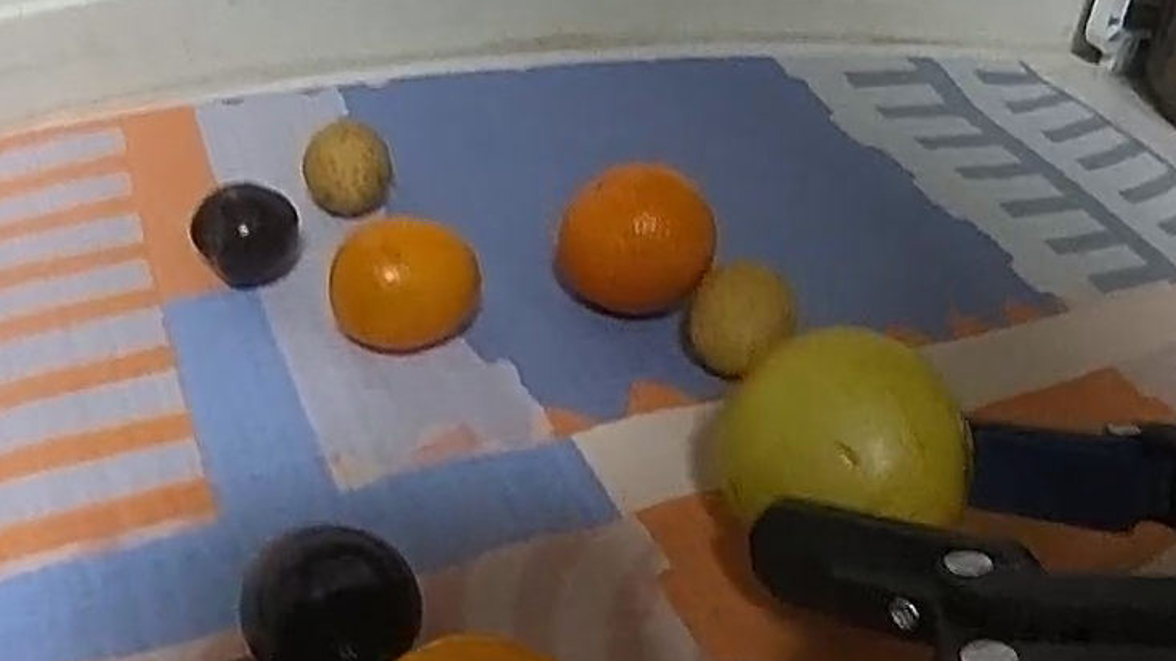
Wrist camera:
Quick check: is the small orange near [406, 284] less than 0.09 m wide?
yes
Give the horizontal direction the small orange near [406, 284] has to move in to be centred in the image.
right
